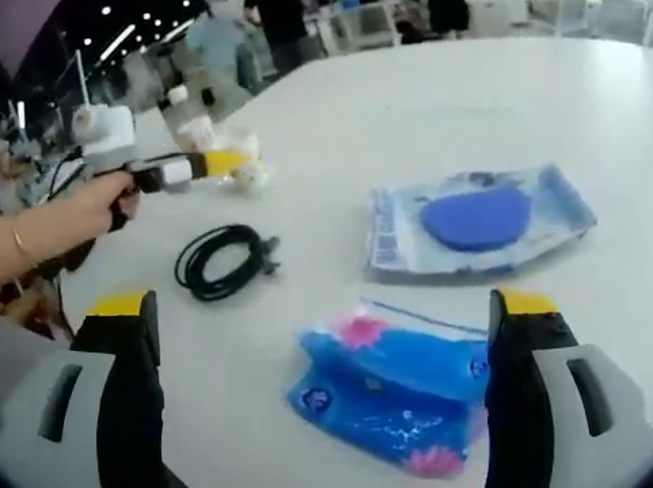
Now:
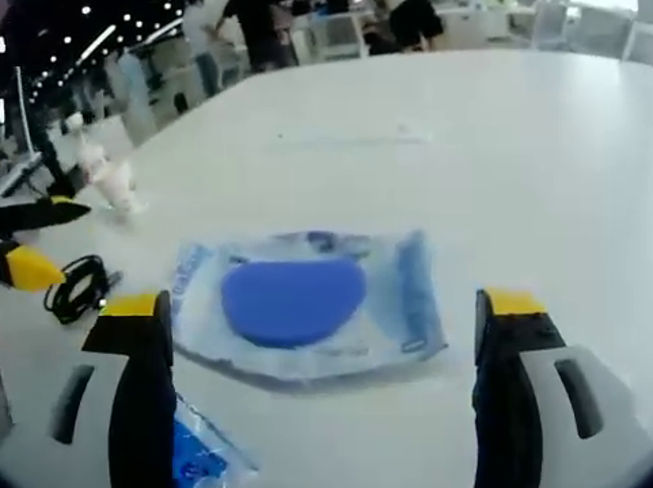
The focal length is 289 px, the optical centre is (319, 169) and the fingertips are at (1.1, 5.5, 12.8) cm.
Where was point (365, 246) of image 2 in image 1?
[518, 177]
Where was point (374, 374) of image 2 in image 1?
[562, 247]
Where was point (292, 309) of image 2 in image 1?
[492, 221]
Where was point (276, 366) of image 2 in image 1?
[504, 258]
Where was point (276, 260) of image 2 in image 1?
[455, 195]
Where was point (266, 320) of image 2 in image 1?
[479, 231]
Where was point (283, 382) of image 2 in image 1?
[511, 269]
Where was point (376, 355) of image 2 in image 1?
[561, 234]
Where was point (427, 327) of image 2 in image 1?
[584, 213]
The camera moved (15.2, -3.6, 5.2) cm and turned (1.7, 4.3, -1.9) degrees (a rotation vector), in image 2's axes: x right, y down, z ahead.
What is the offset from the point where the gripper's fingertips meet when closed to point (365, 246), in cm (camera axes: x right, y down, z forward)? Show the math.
Match in image 1: (518, 177)
Lens distortion: too large to triangulate
Depth ≈ 21.3 cm
Right of the camera ≈ 3.5 cm
Down from the camera ≈ 5.8 cm
Offset = (right, down, depth) - fingertips = (3.5, 5.8, 21.3) - (1.1, 5.5, 12.8) = (2.4, 0.3, 8.5) cm
Would closing now pinch that exact spot? no
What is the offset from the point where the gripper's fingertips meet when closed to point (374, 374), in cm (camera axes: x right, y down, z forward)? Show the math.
Match in image 1: (562, 247)
Lens distortion: too large to triangulate
Depth ≈ 13.4 cm
Right of the camera ≈ 3.2 cm
Down from the camera ≈ 11.9 cm
Offset = (right, down, depth) - fingertips = (3.2, 11.9, 13.4) - (1.1, 5.5, 12.8) = (2.1, 6.4, 0.6) cm
Would closing now pinch that exact spot? no
